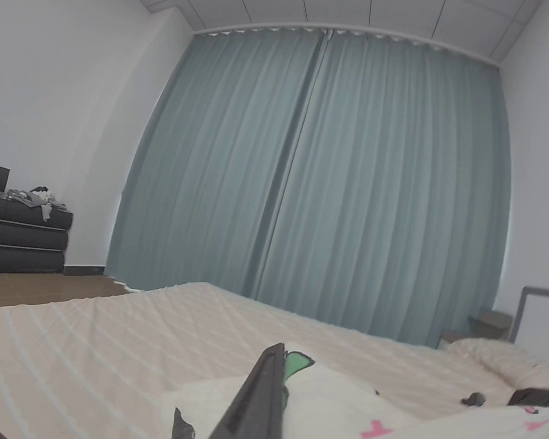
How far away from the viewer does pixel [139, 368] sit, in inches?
Roughly 16.0 inches.

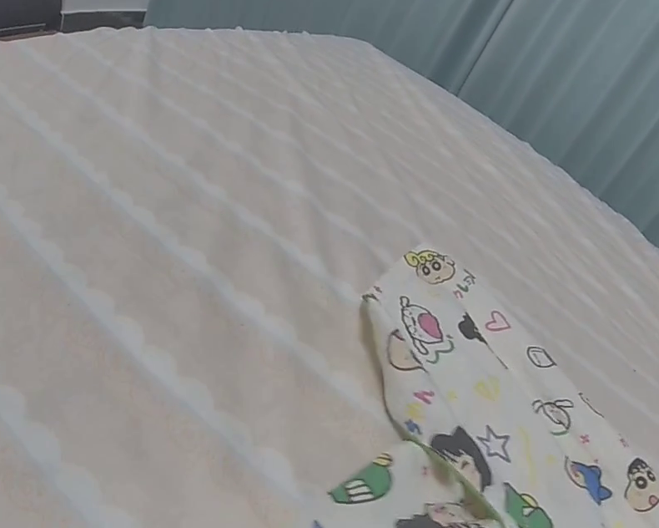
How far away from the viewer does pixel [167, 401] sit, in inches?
Roughly 8.7 inches.

